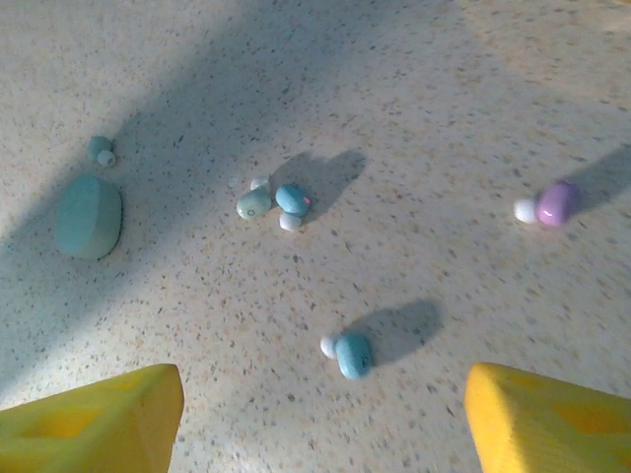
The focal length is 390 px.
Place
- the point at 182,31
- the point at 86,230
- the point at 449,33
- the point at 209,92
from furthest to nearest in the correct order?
the point at 182,31, the point at 209,92, the point at 86,230, the point at 449,33

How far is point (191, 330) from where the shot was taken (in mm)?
232

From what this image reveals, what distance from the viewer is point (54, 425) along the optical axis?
0.07 metres

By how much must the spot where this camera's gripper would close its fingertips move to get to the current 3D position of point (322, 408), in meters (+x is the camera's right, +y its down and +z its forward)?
(0.002, 0.050, 0.100)

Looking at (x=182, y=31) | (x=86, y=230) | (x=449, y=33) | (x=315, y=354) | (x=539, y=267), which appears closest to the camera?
(x=539, y=267)

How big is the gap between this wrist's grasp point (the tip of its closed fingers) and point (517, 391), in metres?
0.04

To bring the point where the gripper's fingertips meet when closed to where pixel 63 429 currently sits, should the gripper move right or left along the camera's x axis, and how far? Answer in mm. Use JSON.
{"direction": "left", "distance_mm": 49}

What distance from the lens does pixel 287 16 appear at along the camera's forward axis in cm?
28.0

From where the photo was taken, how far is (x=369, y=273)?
0.670 feet

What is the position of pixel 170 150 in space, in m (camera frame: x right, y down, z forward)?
(-0.108, -0.066, 0.283)

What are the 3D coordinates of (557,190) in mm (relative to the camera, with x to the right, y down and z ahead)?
(107, -22, 170)

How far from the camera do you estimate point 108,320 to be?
0.845ft

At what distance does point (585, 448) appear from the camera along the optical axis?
5.6 centimetres

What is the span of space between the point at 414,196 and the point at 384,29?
119mm

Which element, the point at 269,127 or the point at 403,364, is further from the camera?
the point at 269,127

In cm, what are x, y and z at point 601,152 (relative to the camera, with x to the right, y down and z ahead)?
(13.5, -4.2, 18.1)

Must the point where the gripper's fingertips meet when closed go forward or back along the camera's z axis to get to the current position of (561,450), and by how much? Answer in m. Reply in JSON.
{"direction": "back", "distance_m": 0.035}

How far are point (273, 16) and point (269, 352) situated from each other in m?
0.24

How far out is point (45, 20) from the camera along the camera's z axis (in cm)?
40.4

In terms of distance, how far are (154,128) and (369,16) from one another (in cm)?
17.7

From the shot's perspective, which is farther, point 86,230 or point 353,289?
point 86,230

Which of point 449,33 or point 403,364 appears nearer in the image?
point 403,364

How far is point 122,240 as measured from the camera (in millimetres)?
274

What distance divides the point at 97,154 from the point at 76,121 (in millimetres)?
70

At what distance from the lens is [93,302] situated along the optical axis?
0.27 meters

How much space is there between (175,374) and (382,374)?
12.1 centimetres
